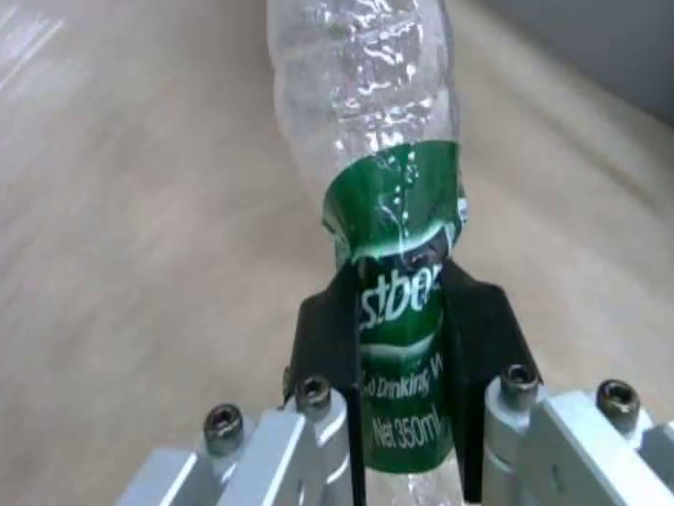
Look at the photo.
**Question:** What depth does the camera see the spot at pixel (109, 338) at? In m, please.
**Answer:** 0.286 m

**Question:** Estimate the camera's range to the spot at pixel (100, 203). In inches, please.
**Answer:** 12.8 in

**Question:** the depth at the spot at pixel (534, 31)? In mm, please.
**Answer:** 792 mm

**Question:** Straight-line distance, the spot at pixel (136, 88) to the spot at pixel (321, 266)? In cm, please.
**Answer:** 18.5 cm

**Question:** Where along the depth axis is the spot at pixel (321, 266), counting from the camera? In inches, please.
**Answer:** 15.1 in

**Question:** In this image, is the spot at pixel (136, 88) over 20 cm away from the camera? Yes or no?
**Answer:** yes

